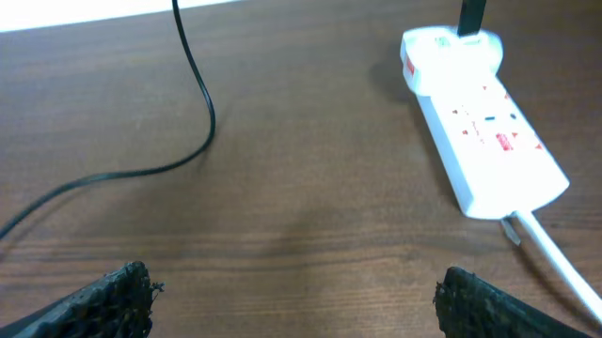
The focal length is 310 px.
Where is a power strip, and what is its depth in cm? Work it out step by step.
Position in the image: (506, 176)
Edges: (456, 196), (551, 156)
Size in pixels = sqrt((551 - 456)**2 + (196 - 156)**2) = 103 px
Real size ~ 7.1 cm
Depth = focal length * real size / size in pixels = 310 * 7.1 / 103 = 21.4 cm
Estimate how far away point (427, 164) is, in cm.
24.2
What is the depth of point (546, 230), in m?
0.199
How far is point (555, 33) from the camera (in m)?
0.329
